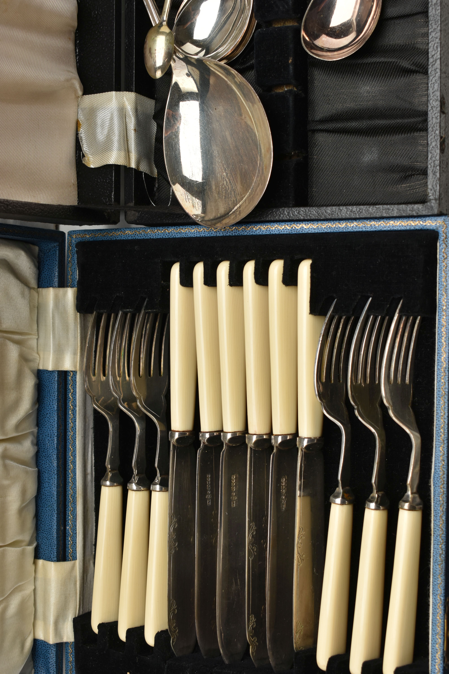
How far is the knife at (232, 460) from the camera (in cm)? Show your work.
Edges: (227, 261), (225, 660)
True size across the line of sight ≈ 20.9 cm
Size in pixels = √((227 − 225)² + (660 − 261)²) = 399 px
Focal length ≈ 1680 px
Distance from the camera = focal length × true size ÷ size in pixels = 1680 × 20.9 ÷ 399 = 88.0 cm
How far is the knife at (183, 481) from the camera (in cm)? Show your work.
Edges: (178, 261), (175, 655)
True size across the line of sight ≈ 20.8 cm
Size in pixels = √((178 − 175)² + (655 − 261)²) = 394 px
Distance from the camera = focal length × true size ÷ size in pixels = 1680 × 20.8 ÷ 394 = 88.7 cm
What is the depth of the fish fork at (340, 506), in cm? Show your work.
Edges: (333, 301), (333, 655)
True size across the line of sight ≈ 18.0 cm
Size in pixels = 655 − 301 = 354 px
Distance from the camera = focal length × true size ÷ size in pixels = 1680 × 18.0 ÷ 354 = 85.4 cm
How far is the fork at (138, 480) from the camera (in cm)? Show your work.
Edges: (124, 313), (136, 626)
True size across the line of sight ≈ 16.8 cm
Size in pixels = √((136 − 124)² + (626 − 313)²) = 313 px
Distance from the camera = focal length × true size ÷ size in pixels = 1680 × 16.8 ÷ 313 = 90.2 cm
